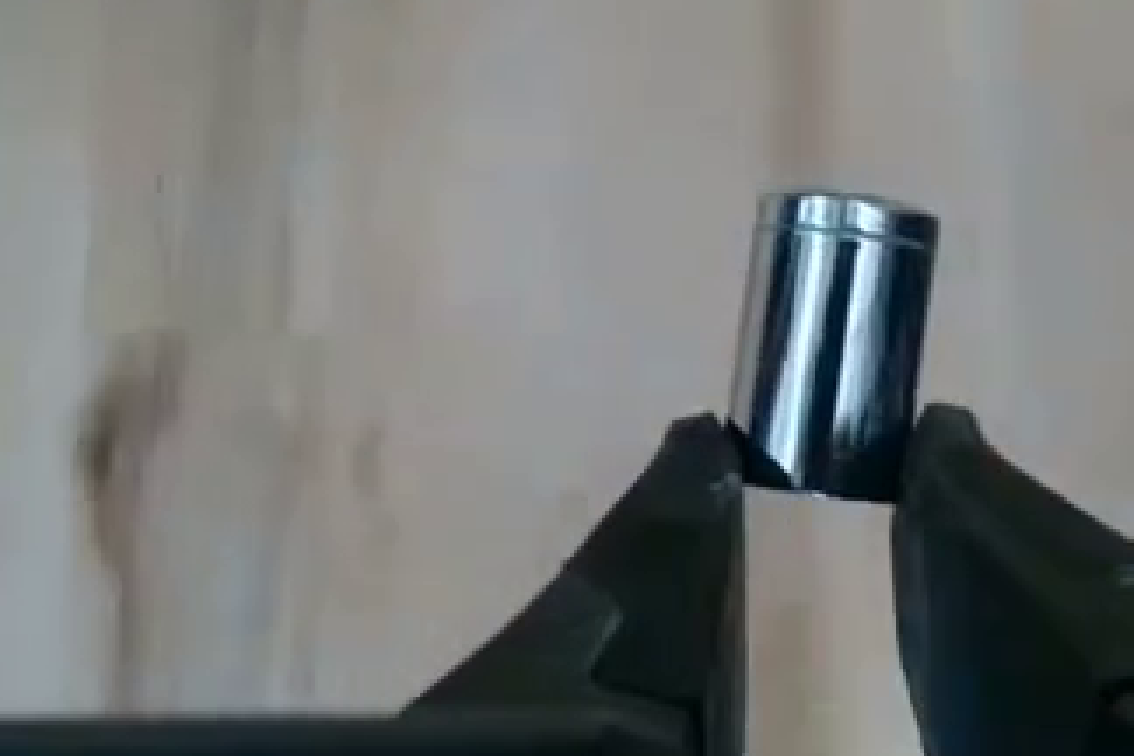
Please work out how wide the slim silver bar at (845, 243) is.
1.5 cm
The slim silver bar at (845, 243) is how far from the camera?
10.0 cm
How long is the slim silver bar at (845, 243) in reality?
2.6 cm
